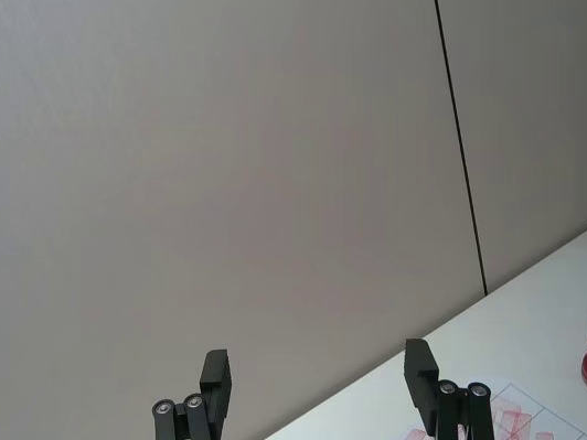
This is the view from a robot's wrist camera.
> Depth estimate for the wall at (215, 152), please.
14.1 inches.
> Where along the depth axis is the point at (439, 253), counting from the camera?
19.2 inches.
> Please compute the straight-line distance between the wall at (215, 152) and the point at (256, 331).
6.5 inches.
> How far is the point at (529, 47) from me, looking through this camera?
19.6 inches.
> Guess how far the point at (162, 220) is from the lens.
13.8 inches.
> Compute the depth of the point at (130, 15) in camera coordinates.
12.5 inches.
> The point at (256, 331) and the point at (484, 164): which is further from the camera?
The point at (484, 164).
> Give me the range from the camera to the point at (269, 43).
14.4 inches.
